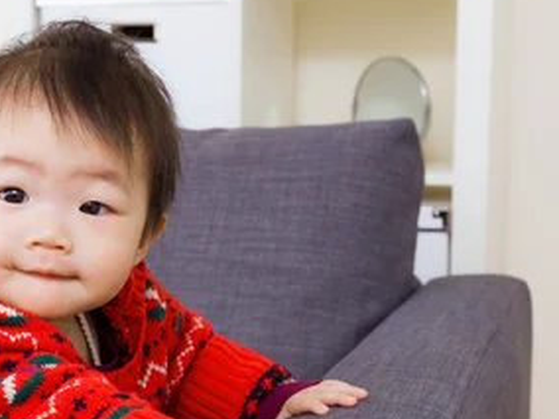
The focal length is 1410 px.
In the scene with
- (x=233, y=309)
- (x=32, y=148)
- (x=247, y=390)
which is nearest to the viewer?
(x=32, y=148)

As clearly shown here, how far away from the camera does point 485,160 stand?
1971mm

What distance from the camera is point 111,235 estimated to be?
1.02 meters

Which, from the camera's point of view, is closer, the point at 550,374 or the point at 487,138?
the point at 487,138

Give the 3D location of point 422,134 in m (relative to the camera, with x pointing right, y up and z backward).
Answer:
(0.23, 0.12, -2.33)

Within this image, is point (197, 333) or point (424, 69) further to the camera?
point (424, 69)

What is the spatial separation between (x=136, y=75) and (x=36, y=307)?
0.19 meters

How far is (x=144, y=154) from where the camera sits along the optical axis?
1.05 meters

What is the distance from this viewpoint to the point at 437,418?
107cm

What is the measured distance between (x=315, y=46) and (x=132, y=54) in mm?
1400

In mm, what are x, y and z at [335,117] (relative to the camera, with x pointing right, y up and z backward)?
(95, 158, -2449)

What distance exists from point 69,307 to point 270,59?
1298 mm

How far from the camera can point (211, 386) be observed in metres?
1.21

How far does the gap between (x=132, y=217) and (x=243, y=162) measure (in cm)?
60

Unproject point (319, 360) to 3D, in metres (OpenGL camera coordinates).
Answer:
(0.04, -0.16, -1.52)

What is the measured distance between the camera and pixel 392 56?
7.93 feet

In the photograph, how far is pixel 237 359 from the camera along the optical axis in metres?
1.22

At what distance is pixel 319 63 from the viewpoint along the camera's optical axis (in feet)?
8.06

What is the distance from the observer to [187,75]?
2070 mm

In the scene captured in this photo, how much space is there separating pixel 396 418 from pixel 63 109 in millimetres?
333

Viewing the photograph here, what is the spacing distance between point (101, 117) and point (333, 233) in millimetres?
611

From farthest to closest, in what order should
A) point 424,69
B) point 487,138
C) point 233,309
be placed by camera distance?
1. point 424,69
2. point 487,138
3. point 233,309

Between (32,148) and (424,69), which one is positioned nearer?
(32,148)
